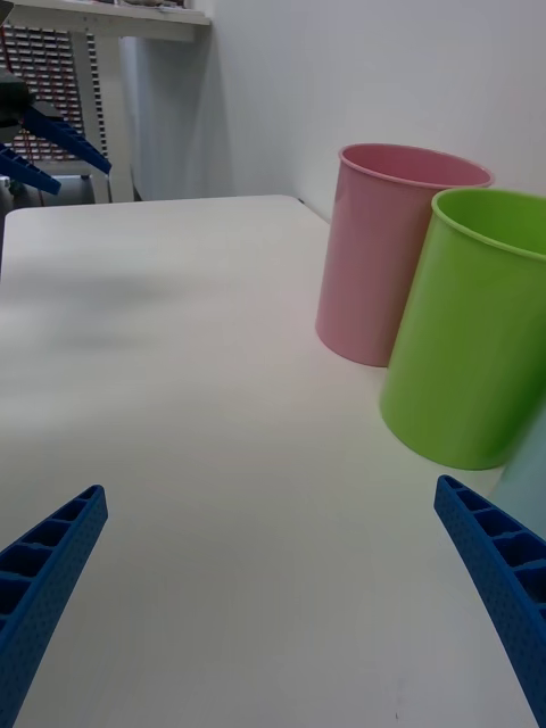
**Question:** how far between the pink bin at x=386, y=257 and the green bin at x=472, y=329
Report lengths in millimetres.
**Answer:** I'd say 150 mm.

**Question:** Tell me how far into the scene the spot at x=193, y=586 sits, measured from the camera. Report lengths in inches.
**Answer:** Around 12.7 in.

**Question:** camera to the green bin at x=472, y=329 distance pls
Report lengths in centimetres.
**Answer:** Roughly 34.7 cm.

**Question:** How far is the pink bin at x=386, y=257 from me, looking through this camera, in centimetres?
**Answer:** Roughly 46.6 cm from the viewpoint.

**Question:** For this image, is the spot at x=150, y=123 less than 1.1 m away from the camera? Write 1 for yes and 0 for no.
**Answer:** 0

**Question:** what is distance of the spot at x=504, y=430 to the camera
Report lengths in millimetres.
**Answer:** Around 395 mm.

